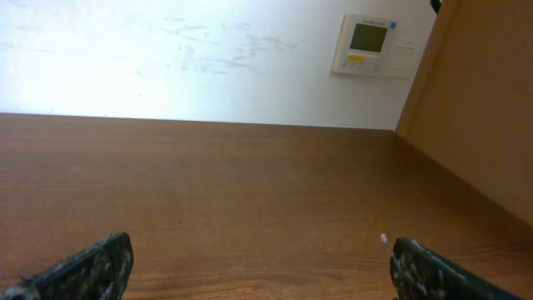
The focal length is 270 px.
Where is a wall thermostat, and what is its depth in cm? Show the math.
Position in the image: (366, 43)
Endpoints: (360, 73), (370, 17)
Size in the image = sqrt((370 - 360)**2 + (73 - 17)**2) = 57 px
True size ~ 12.3 cm
Distance from the camera = focal length * true size / size in the image = 270 * 12.3 / 57 = 58.3 cm
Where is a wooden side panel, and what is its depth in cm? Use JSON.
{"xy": [475, 108], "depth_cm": 55.9}
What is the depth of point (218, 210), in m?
0.370
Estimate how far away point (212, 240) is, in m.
0.323
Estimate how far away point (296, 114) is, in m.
0.667
